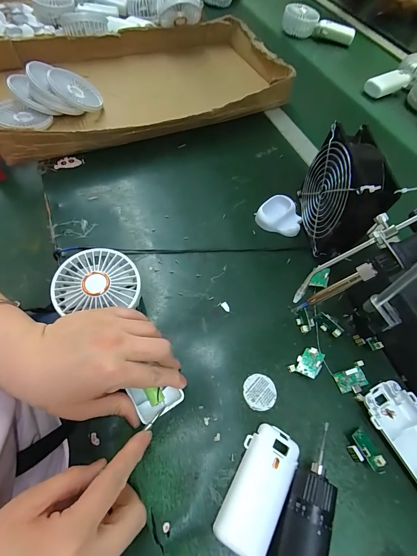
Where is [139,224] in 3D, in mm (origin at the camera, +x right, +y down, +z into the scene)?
(-96, -74, 383)

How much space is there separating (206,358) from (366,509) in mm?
187

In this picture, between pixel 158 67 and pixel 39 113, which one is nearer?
pixel 39 113

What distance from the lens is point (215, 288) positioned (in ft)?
1.129

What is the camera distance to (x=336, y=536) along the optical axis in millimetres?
238

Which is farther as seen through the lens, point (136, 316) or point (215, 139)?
point (215, 139)

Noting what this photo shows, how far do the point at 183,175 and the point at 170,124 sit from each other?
0.084 metres

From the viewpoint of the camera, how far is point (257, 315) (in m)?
0.333

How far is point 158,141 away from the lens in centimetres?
47.5

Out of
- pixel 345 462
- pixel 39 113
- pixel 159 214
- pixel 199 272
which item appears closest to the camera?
pixel 345 462

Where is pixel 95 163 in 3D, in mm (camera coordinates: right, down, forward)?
(-182, -183, 444)

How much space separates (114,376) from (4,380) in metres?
0.085

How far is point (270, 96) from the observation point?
49.4 centimetres

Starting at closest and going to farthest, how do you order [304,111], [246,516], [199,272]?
[246,516] < [199,272] < [304,111]

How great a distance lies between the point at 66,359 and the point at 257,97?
496mm

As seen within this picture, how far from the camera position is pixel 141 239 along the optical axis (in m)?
0.371

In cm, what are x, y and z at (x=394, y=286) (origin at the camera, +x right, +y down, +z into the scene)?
(17.3, 0.8, 26.6)

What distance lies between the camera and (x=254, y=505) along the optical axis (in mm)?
231

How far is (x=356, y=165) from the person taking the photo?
1.024 feet

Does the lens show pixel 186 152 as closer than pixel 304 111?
Yes

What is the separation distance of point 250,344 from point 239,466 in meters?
0.113

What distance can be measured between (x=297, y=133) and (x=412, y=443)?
1.541 ft

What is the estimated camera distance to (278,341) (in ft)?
1.039
